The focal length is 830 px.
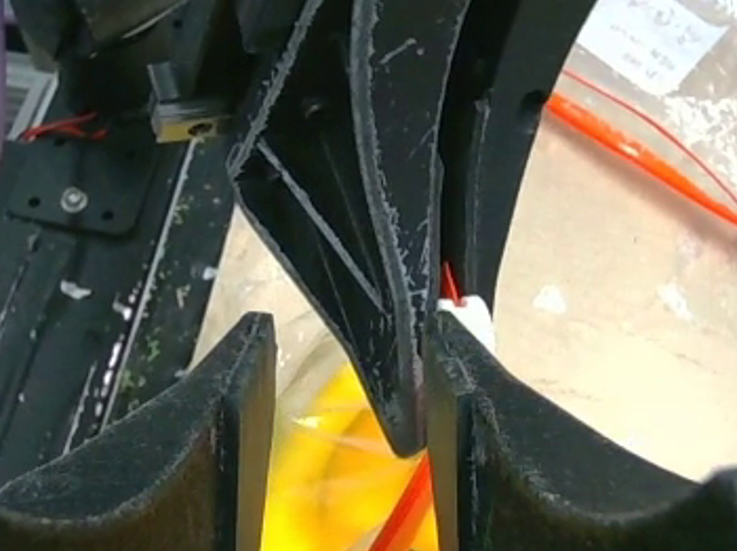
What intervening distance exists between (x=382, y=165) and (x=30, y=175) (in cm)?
34.7

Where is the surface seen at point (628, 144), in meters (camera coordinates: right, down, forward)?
(0.151, -0.077, 0.479)

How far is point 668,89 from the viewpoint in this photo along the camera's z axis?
1.620 ft

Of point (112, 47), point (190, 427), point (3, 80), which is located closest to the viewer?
point (190, 427)

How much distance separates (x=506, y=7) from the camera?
5.77 inches

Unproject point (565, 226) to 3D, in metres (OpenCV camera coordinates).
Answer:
(0.112, -0.029, 0.472)

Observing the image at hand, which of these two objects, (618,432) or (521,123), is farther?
(618,432)

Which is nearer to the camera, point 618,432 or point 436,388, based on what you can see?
point 436,388

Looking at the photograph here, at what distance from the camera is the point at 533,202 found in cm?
47.8

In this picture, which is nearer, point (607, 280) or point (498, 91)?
point (498, 91)

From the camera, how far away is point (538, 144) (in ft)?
1.629

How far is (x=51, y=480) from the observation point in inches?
2.93

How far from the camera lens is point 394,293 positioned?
170mm

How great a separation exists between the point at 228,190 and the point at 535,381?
0.197 m

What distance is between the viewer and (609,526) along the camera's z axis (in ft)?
0.145

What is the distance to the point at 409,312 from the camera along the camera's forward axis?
171 millimetres

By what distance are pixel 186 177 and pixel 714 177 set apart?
30.1 cm

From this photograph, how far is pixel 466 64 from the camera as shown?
0.158 meters

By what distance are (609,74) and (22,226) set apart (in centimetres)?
35.1

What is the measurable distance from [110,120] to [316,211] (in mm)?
318

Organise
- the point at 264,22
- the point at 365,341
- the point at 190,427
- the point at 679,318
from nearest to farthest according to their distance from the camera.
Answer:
the point at 190,427 → the point at 264,22 → the point at 365,341 → the point at 679,318

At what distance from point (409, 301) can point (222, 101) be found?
0.065m

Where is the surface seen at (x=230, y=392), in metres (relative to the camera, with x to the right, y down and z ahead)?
(-0.017, 0.014, 0.103)
